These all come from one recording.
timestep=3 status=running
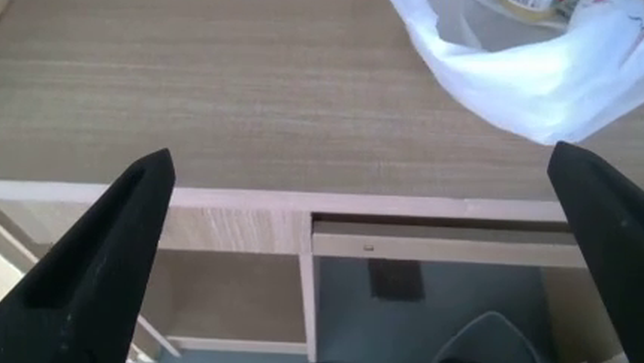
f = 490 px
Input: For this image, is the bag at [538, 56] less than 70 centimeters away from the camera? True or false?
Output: True.
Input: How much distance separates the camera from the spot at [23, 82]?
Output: About 42.6 centimeters.
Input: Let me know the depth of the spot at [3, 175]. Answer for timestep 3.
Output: Looks like 37.4 centimeters.
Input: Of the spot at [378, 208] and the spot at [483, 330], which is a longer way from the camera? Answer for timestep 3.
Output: It's the spot at [483, 330].
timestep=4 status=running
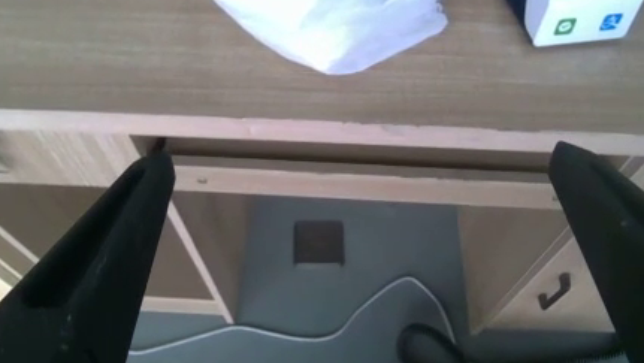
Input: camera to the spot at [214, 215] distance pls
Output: About 80.5 centimeters from the camera.
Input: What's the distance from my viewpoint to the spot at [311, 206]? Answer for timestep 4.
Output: It's roughly 115.6 centimeters from the lens.
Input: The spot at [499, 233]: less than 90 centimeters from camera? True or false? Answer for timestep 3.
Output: True.
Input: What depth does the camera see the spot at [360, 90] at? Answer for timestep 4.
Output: The spot at [360, 90] sits about 43.0 centimeters away.
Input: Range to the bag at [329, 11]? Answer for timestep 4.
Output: The depth is 38.6 centimeters.
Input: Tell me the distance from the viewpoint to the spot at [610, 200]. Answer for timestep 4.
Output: That's 10.6 centimeters.
